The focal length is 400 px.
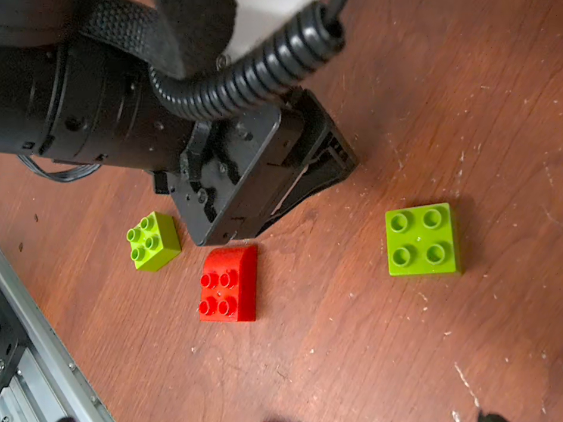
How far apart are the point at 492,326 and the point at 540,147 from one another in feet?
0.28

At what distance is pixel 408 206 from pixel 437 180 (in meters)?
0.02

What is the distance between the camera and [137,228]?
1.014 feet

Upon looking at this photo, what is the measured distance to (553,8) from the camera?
20.1cm

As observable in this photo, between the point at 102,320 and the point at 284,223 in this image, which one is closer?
the point at 284,223

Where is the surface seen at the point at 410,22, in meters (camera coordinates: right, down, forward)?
(0.078, -0.105, 0.241)

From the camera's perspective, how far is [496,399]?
0.18 metres

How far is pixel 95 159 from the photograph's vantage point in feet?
0.49

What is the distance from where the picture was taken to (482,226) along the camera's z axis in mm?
201

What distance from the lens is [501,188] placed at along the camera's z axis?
0.20m

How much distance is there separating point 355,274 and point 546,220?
9.7 centimetres

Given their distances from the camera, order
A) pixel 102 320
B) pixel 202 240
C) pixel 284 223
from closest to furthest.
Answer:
pixel 202 240, pixel 284 223, pixel 102 320

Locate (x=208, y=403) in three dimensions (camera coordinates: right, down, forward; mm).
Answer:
(-48, 119, 267)

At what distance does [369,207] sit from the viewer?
23.3 centimetres

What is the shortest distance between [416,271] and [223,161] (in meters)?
0.10

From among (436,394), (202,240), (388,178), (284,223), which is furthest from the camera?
(284,223)

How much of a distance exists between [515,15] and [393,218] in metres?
0.12

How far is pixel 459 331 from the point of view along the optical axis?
7.76 inches

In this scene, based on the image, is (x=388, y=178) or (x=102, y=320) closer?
(x=388, y=178)

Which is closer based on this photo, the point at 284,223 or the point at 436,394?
the point at 436,394

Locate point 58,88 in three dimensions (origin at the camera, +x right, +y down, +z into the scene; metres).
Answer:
(-0.071, -0.036, 0.128)

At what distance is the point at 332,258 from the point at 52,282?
0.972 ft

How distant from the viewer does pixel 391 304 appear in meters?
0.22
